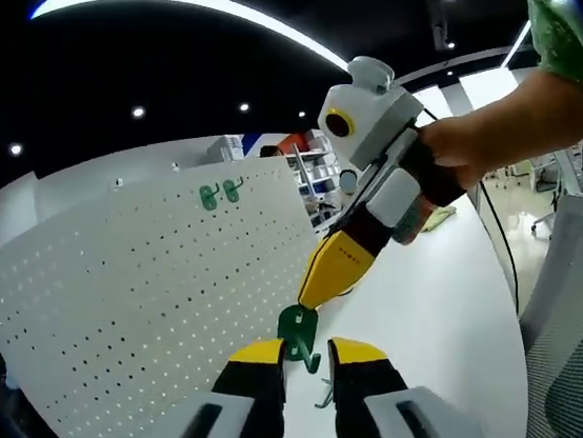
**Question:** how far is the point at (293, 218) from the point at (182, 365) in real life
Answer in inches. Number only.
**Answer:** 15.0

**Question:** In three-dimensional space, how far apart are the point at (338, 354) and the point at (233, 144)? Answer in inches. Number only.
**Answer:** 124.9

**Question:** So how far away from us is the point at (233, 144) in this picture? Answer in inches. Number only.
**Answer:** 115.5

